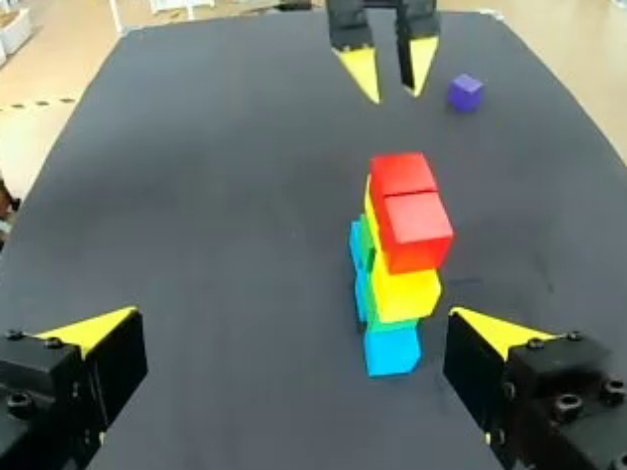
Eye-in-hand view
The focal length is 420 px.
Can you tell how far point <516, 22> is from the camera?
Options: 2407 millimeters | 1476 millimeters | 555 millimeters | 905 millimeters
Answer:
2407 millimeters
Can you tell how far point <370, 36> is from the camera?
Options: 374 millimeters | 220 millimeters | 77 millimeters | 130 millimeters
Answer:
220 millimeters
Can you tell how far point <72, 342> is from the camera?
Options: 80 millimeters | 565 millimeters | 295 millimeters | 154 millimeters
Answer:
80 millimeters
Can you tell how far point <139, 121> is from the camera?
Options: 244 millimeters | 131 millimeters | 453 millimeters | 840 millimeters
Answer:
453 millimeters
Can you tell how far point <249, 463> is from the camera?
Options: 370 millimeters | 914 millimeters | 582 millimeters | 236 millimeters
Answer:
236 millimeters
